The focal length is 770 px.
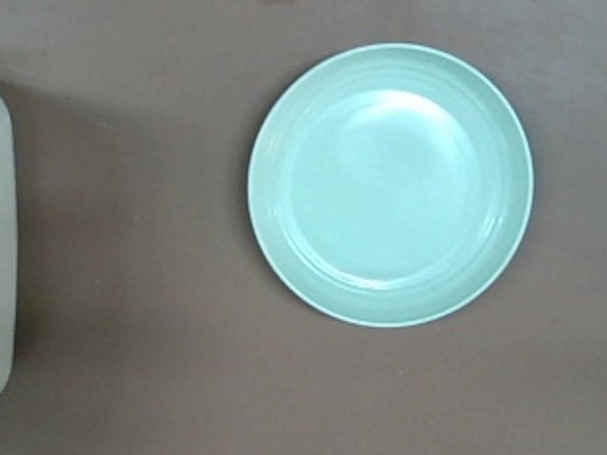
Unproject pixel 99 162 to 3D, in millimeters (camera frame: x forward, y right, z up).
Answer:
(544, -147, 47)

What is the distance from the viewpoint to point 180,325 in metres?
0.566

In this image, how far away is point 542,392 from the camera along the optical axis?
0.591m

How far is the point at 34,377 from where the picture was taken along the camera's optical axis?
56.5 centimetres

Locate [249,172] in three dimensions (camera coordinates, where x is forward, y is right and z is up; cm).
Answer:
(54.1, -3.9, 3.9)

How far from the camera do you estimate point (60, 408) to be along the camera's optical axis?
0.570 m

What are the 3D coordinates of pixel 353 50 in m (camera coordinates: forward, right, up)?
(0.519, 0.034, 0.120)

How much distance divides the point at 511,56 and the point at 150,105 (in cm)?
26.0

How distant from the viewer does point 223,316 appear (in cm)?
56.7

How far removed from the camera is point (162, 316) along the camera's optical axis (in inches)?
22.20

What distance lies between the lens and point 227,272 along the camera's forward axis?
0.562m

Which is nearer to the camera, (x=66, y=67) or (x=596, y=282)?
(x=66, y=67)

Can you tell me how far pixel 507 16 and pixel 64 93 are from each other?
1.049ft

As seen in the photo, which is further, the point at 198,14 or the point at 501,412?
the point at 501,412

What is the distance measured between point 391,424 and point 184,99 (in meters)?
0.289

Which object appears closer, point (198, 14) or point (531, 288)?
point (198, 14)

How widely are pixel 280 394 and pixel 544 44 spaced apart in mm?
321

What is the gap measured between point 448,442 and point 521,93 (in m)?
0.268

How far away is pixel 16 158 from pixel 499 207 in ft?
1.141

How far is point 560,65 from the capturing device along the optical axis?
55.4 cm

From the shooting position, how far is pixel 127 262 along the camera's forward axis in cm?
55.6
